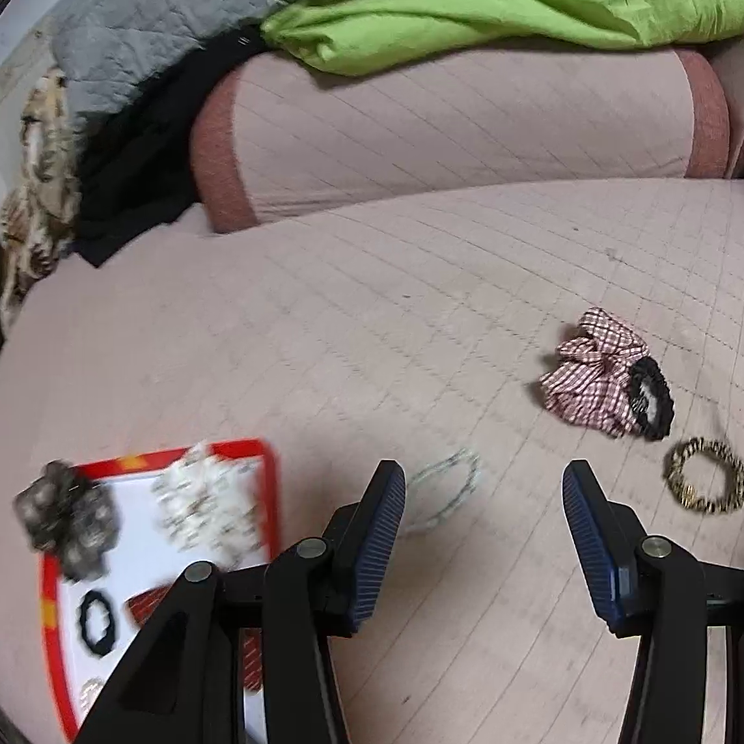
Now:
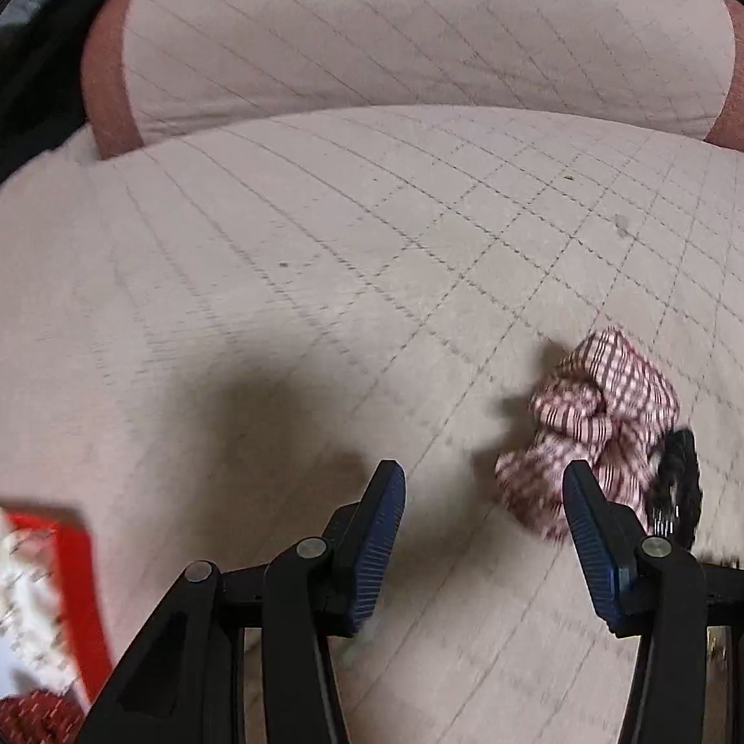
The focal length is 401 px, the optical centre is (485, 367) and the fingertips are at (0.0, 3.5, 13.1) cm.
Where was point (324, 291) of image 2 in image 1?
[434, 309]
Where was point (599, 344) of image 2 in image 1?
[589, 316]
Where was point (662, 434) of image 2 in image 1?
[634, 360]
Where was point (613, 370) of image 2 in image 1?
[598, 327]
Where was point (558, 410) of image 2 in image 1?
[570, 348]
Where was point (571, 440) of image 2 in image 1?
[577, 363]
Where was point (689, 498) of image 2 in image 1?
[663, 402]
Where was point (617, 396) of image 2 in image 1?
[602, 339]
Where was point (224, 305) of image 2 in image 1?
[371, 321]
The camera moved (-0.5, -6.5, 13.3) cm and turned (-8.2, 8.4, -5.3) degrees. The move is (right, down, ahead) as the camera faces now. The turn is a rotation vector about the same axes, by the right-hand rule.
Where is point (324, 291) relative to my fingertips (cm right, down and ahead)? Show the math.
In image 1: (434, 309)
Lens distortion: too large to triangulate
Estimated depth ≈ 18.1 cm
Right of the camera ≈ -7.8 cm
Down from the camera ≈ -3.7 cm
Offset = (right, down, depth) - fingertips = (-7.8, -3.7, 18.1) - (0.0, 3.5, 13.1) = (-7.8, -7.2, 5.0) cm
Between the fingers? no
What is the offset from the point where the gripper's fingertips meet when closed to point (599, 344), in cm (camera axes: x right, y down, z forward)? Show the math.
In image 1: (589, 316)
Lens distortion: small
With the camera's turn undone = (589, 316) rotated by (8.2, -8.4, 5.3) degrees = (537, 266)
Shift in y = 266 - 344 = -78 px
Pixels from centre = 266 - 367 = -101 px
Depth = (focal length × move down - pixels from centre × move ahead) / shift = (401 × (-6.5) - (-101) × 13.3) / (-78) = (-2606.5 - (-1343.3)) / (-78) = -1263.2 / (-78) = 16.2 cm
Right of the camera = (x - centre x) × depth / focal length = (599 - 485) × 16.2 / 401 = 4.6 cm
Down from the camera = (y - centre y) × depth / focal length = (344 - 367) × 16.2 / 401 = -0.9 cm
Offset = (right, down, depth) - fingertips = (4.6, -0.9, 16.2) - (0.0, 3.5, 13.1) = (4.6, -4.4, 3.1) cm
Between the fingers? no
